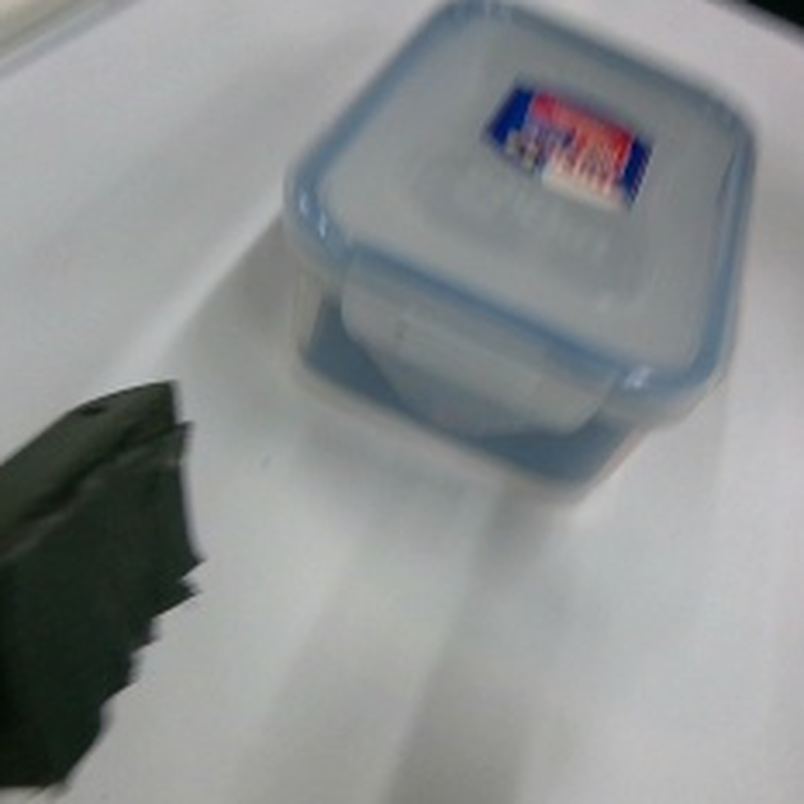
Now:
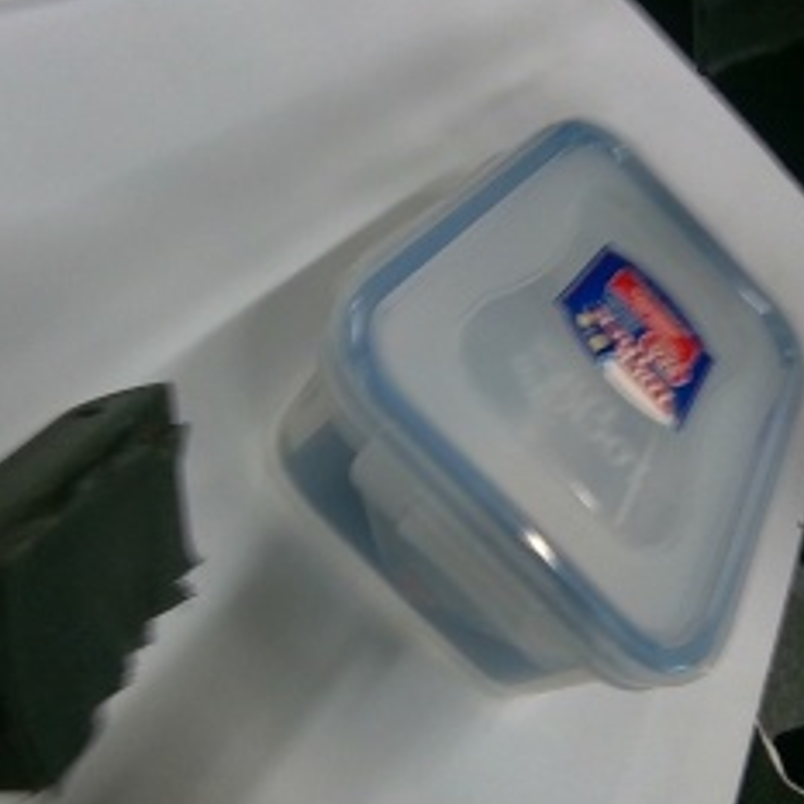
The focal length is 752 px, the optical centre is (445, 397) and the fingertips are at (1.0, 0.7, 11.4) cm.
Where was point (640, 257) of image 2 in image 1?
[550, 86]
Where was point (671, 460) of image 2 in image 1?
[630, 231]
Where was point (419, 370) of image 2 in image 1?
[371, 219]
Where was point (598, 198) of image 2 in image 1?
[497, 52]
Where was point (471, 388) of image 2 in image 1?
[423, 220]
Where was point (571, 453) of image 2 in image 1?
[530, 247]
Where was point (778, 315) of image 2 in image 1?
[705, 96]
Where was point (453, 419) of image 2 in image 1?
[412, 247]
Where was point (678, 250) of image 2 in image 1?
[588, 72]
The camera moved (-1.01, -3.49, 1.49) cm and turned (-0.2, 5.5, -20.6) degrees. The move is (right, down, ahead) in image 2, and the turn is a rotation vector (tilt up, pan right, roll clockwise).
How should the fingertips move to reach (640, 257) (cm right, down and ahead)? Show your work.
Match in image 1: (550, 86)
Lens distortion: small
Corrected for the turn = (550, 86) rotated by (0.2, -5.5, 20.6) degrees = (580, 131)
Parallax in y = 131 - 257 = -126 px
Pixels from centre = 131 - 397 = -266 px
Depth = (focal length * move down - pixels from centre * move ahead) / parallax = (752 * (-3.49) - (-266) * 1.49) / (-126) = (-2624.48 - (-396.34)) / (-126) = -2228.14 / (-126) = 17.7 cm
Right of the camera = (x - centre x) * depth / focal length = (640 - 445) * 17.7 / 752 = 4.6 cm
Down from the camera = (y - centre y) * depth / focal length = (257 - 397) * 17.7 / 752 = -3.3 cm
From the fingertips = (right, down, depth) - fingertips = (4.6, -3.3, 17.7) - (1.0, 0.7, 11.4) = (3.6, -4.0, 6.3) cm
Between the fingers? no
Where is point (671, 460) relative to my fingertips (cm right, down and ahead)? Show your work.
Match in image 1: (630, 231)
Lens distortion: small
Corrected for the turn = (630, 231) rotated by (0.2, -5.5, 20.6) degrees = (602, 293)
Parallax in y = 293 - 460 = -167 px
Pixels from centre = 293 - 397 = -104 px
Depth = (focal length * move down - pixels from centre * move ahead) / parallax = (752 * (-3.49) - (-104) * 1.49) / (-167) = (-2624.48 - (-154.96)) / (-167) = -2469.52 / (-167) = 14.8 cm
Right of the camera = (x - centre x) * depth / focal length = (671 - 445) * 14.8 / 752 = 4.4 cm
Down from the camera = (y - centre y) * depth / focal length = (460 - 397) * 14.8 / 752 = 1.2 cm
From the fingertips = (right, down, depth) - fingertips = (4.4, 1.2, 14.8) - (1.0, 0.7, 11.4) = (3.4, 0.5, 3.4) cm
Between the fingers? no
